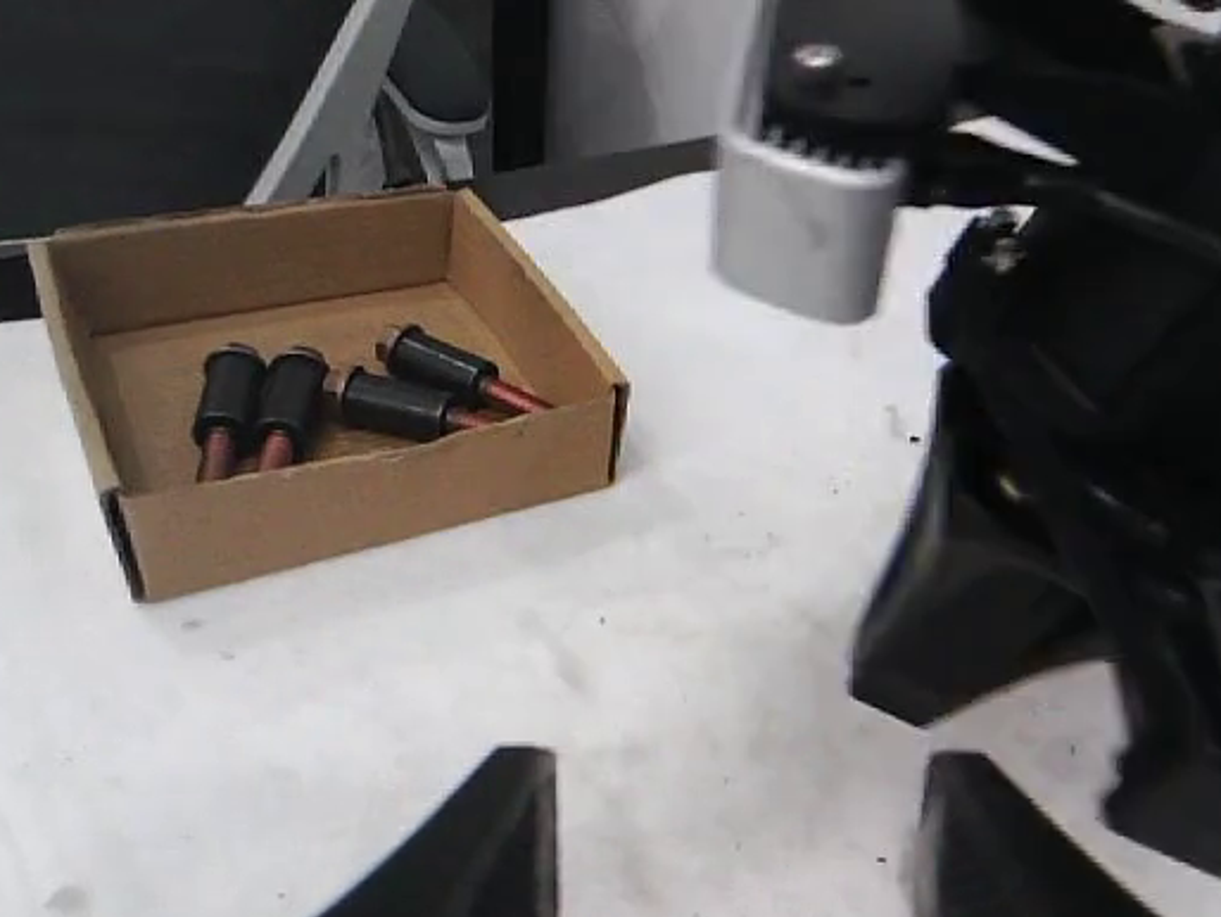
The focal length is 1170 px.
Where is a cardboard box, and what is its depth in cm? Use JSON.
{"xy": [547, 321], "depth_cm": 40.7}
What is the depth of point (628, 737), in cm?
31.2
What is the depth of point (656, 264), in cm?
52.0
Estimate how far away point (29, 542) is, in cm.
34.6
